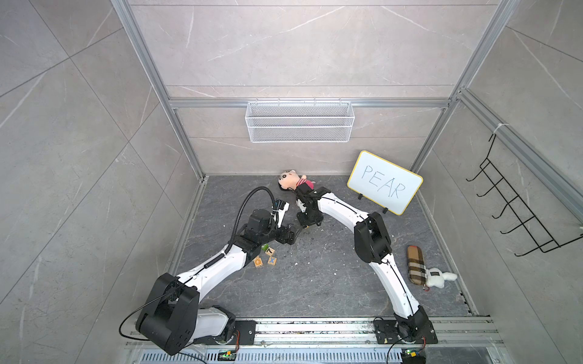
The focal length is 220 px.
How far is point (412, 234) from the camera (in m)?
1.007
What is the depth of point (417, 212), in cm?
108.3
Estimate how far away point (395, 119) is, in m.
1.017
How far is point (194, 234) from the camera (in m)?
1.000
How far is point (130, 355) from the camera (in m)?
0.720
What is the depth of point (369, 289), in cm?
85.3
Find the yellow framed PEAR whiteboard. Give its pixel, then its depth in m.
(395, 188), 1.019 m
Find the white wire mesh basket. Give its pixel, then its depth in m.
(333, 126), 0.897 m
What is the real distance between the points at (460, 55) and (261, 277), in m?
1.126
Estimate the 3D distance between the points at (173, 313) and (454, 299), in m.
0.935
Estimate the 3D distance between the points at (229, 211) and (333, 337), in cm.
69.1
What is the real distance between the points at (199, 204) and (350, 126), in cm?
81.2
